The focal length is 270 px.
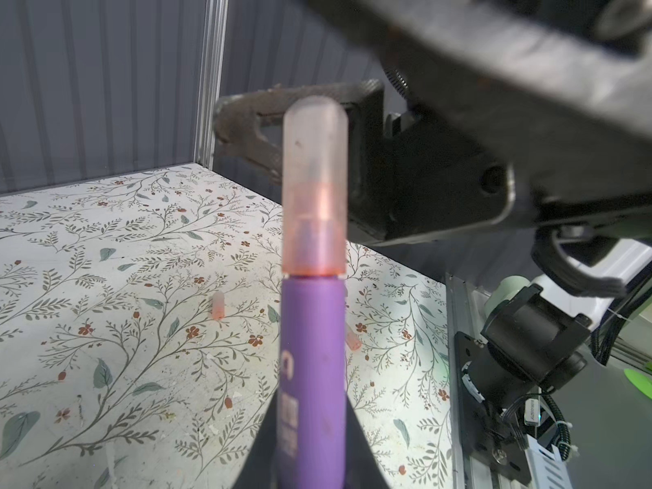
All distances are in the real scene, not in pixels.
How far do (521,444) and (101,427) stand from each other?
43.9 centimetres

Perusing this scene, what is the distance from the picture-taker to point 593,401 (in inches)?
17.97

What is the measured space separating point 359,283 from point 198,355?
30.2 centimetres

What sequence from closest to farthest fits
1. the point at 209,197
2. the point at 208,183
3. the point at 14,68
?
1. the point at 14,68
2. the point at 209,197
3. the point at 208,183

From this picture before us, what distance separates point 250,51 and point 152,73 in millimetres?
229

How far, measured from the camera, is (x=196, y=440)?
9.20 inches

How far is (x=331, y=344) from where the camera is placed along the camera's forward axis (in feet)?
0.185

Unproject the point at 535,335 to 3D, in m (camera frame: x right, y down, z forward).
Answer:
(0.222, 0.091, 0.308)

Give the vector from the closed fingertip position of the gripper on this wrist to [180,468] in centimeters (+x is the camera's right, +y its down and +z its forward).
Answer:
(-11.2, 11.9, 12.1)

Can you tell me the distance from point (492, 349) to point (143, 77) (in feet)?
2.557

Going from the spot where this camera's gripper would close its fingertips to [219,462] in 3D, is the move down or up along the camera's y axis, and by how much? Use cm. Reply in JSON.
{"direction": "down", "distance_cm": 12.2}

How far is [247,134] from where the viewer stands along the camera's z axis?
94 millimetres

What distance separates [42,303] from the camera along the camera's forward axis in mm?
283

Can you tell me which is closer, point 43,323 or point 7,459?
point 7,459

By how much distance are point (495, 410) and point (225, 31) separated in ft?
2.877

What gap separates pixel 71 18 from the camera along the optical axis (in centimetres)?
41.8

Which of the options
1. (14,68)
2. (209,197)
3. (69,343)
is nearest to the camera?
(69,343)

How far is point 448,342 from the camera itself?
46.2 centimetres

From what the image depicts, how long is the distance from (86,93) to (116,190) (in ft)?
0.552

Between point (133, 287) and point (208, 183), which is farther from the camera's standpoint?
point (208, 183)

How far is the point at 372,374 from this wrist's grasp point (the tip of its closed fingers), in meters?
0.290

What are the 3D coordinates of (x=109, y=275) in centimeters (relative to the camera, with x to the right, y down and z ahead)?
(-28.5, 3.8, 34.2)

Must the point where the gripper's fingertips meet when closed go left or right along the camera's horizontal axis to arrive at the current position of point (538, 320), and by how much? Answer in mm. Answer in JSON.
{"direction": "right", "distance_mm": 234}

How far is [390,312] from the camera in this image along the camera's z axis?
475 mm

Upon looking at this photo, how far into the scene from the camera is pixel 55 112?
0.447m

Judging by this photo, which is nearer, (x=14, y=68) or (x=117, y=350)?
(x=117, y=350)

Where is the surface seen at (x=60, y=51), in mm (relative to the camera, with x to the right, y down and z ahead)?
(-437, -296, 422)
